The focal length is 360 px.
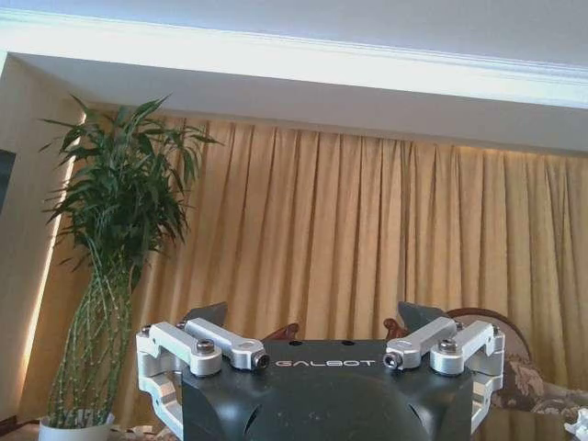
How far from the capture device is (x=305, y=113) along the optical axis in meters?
2.464

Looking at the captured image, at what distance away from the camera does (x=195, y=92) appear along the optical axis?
2.326 m

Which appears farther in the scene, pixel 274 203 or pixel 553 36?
pixel 274 203

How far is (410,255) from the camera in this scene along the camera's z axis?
2681 mm

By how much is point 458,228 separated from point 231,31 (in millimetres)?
2090

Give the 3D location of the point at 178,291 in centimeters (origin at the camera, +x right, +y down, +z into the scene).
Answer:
(-82.6, 47.2, 256.0)

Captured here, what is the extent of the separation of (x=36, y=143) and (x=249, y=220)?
1480mm

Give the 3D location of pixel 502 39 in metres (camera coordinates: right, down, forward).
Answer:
(1.103, -0.993, 1.914)

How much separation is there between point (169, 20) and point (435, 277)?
7.966 feet

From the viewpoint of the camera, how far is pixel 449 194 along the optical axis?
281.2 centimetres

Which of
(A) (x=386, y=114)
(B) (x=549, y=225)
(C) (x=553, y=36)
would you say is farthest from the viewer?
(B) (x=549, y=225)

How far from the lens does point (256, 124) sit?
112.33 inches

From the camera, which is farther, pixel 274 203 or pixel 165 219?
pixel 274 203

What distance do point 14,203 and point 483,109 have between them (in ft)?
9.630

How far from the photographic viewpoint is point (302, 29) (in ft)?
6.574

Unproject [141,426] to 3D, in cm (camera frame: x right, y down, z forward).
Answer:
(-104.2, 136.4, 242.4)

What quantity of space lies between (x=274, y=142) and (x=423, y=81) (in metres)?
1.194

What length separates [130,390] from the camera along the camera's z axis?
7.916ft

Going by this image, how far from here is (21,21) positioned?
2.087 meters

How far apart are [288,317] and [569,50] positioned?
230.1 centimetres

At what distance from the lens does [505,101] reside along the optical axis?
207.2 cm

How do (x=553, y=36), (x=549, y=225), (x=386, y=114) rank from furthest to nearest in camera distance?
(x=549, y=225)
(x=386, y=114)
(x=553, y=36)

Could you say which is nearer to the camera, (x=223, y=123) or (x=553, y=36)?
(x=553, y=36)
